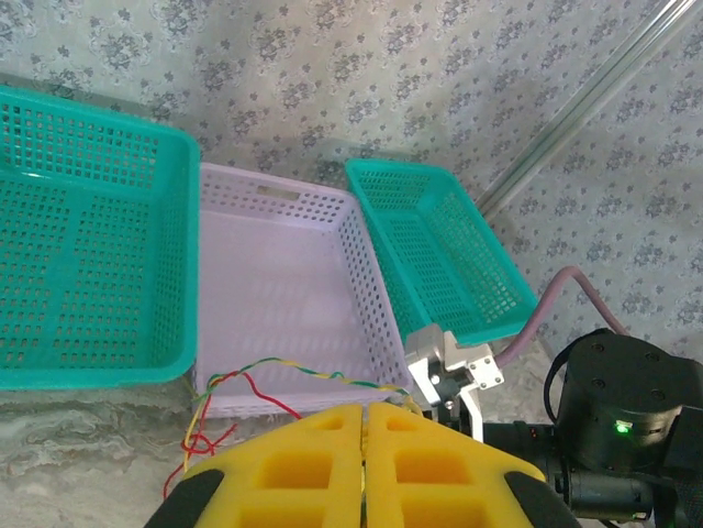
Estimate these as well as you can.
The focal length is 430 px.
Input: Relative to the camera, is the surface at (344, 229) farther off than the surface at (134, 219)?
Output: yep
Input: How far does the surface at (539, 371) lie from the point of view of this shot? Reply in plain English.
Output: The distance between the lens and the surface at (539, 371) is 30.8 inches.
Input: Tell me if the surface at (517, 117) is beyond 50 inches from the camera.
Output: nope
